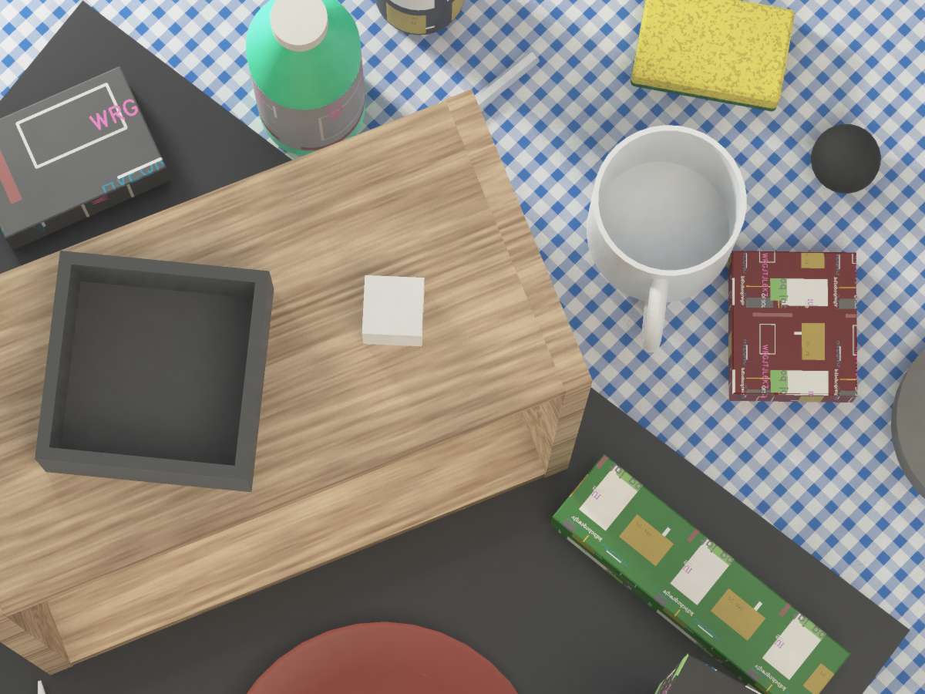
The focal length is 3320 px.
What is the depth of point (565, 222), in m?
1.913
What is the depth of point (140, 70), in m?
1.925
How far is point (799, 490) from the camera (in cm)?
188.8
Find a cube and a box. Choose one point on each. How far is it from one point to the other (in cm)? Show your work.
Cube: at (393, 311), depth: about 156.2 cm
Box: at (792, 326), depth: about 187.8 cm
Difference in the image plane: about 21.9 cm
Depth difference = 187.8 - 156.2 = 31.6 cm
Straight-line distance = sqrt(difference in the image plane^2 + depth difference^2) = sqrt(21.9^2 + 31.6^2) = 38.4 cm
